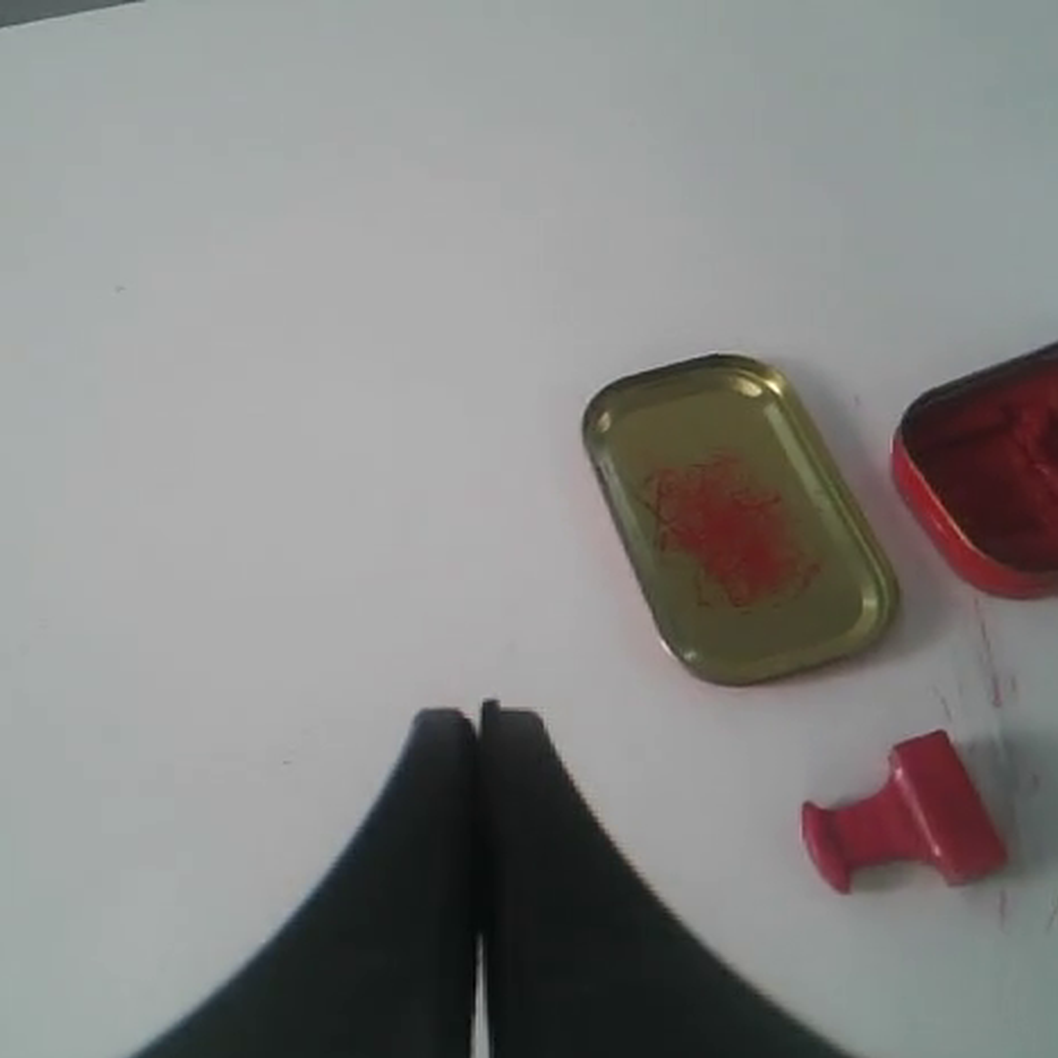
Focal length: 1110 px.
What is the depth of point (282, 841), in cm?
37.5
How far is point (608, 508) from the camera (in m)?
0.421
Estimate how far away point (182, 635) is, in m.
0.419
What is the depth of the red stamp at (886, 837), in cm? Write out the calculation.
Real size ≈ 5.4 cm
Endpoints: (818, 872), (978, 792)
Size in pixels = √((978 − 818)² + (872 − 792)²) = 179 px
Depth = focal length × real size ÷ size in pixels = 1110 × 5.4 ÷ 179 = 33.5 cm
